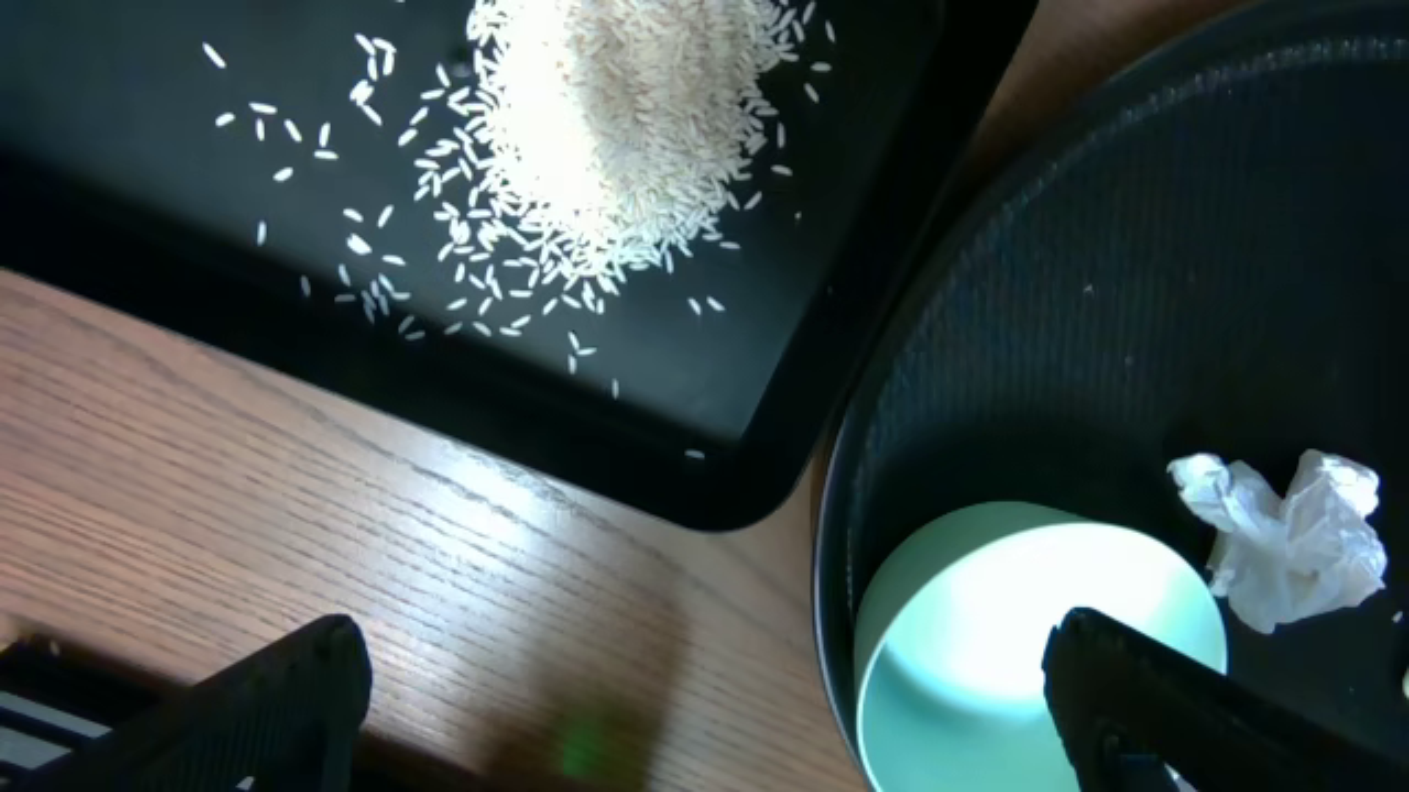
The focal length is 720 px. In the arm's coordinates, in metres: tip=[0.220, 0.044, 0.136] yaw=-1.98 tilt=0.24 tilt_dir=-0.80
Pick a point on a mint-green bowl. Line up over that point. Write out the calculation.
Mint-green bowl: at (976, 586)
Where the gripper would land: (666, 393)
Error right in the image ≈ 0.113 m
Error up in the image ≈ -0.072 m
Image right, in the arm's axes = (cos(yaw), sin(yaw)) = (cos(-1.98), sin(-1.98)) = (-0.398, -0.917)
Image up, in the arm's axes = (-sin(yaw), cos(yaw)) = (0.917, -0.398)
Move = error right * image right + error up * image up = 0.113 * (-0.398, -0.917) + (-0.072) * (0.917, -0.398) = (-0.111, -0.075) m
New position = tip + move = (0.220, 0.044) + (-0.111, -0.075) = (0.109, -0.031) m
Distance to move = sqrt((-0.111)^2 + (-0.075)^2) = 0.134 m
Lined up to begin with (within 0.02 m)? 0.134 >= 0.02, so no
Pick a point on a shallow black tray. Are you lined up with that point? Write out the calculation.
Shallow black tray: at (139, 190)
Where the gripper would land: (666, 393)
Error right in the image ≈ -0.156 m
Error up in the image ≈ 0.064 m
Image right, in the arm's axes = (cos(yaw), sin(yaw)) = (cos(-1.98), sin(-1.98)) = (-0.398, -0.917)
Image up, in the arm's axes = (-sin(yaw), cos(yaw)) = (0.917, -0.398)
Move = error right * image right + error up * image up = -0.156 * (-0.398, -0.917) + 0.064 * (0.917, -0.398) = (0.121, 0.118) m
New position = tip + move = (0.220, 0.044) + (0.121, 0.118) = (0.341, 0.162) m
Distance to move = sqrt(0.121^2 + 0.118^2) = 0.169 m
Lined up (within 0.02 m)? 0.169 >= 0.02, so no
